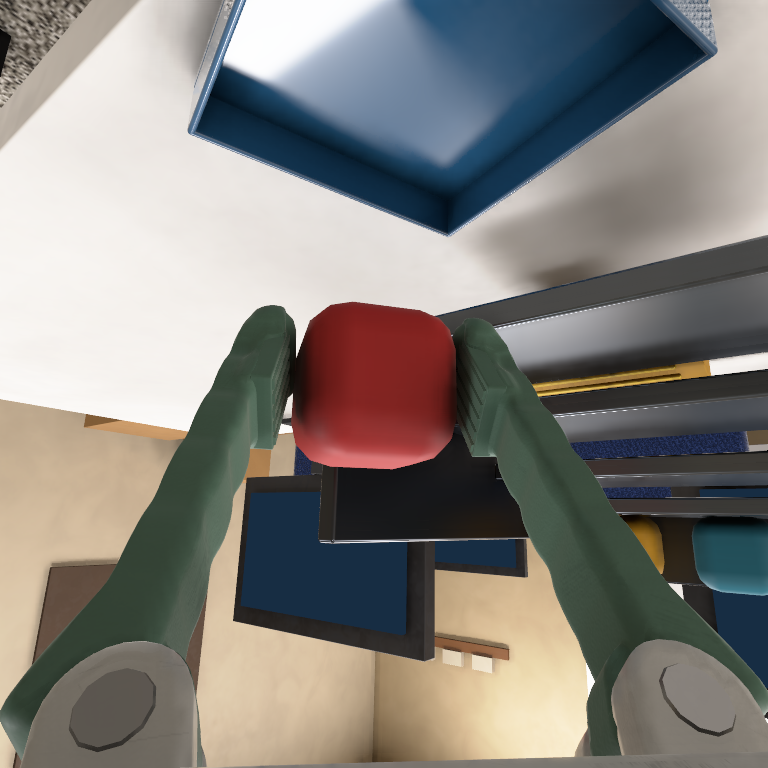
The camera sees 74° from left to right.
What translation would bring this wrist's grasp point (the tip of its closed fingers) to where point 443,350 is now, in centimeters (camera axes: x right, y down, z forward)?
(2.2, -0.1, -2.0)

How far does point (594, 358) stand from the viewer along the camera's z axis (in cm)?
23.4

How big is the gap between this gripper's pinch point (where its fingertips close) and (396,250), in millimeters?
296

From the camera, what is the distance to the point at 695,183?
0.35 metres

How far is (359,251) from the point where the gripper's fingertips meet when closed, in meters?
0.30

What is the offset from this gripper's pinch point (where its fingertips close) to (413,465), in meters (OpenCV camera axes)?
(0.021, 0.055, 0.109)

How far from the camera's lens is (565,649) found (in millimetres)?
3882

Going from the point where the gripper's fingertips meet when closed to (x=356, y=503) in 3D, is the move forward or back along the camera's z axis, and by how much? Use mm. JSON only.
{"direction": "forward", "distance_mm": 65}

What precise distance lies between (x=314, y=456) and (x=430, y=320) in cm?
5.6

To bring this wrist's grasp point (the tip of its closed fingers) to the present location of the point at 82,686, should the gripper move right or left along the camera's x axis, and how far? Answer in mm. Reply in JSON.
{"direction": "left", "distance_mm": 34}

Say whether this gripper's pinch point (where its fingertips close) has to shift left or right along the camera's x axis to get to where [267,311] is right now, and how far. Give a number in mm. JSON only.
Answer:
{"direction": "left", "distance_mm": 32}

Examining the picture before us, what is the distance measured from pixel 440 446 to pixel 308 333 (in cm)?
5.3

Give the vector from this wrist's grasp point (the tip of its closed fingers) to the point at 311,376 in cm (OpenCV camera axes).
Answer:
(-1.7, 0.7, -2.8)

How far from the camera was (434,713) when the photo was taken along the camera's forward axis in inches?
172.15

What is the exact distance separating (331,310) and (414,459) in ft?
0.17

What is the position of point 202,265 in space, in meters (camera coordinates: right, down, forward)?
(-0.174, -0.113, 0.488)

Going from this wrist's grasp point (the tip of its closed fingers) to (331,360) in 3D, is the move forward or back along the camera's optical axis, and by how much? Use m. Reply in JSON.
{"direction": "back", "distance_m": 0.030}

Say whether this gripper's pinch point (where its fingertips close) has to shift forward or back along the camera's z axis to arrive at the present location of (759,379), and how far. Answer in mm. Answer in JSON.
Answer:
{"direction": "forward", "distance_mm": 36}

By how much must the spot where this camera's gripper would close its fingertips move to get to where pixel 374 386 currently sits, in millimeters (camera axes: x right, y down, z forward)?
(1, 10, -31)

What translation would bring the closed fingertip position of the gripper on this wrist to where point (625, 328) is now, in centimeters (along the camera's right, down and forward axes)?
(9.8, -1.3, 2.2)
